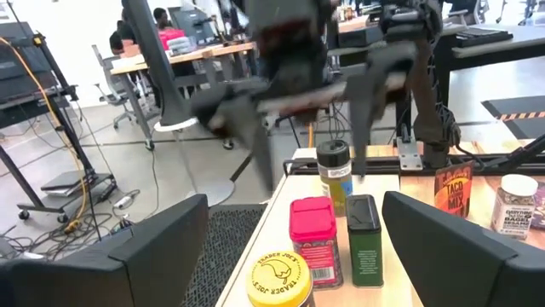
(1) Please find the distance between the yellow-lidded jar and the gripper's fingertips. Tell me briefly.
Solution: Around 4.4 inches to the yellow-lidded jar.
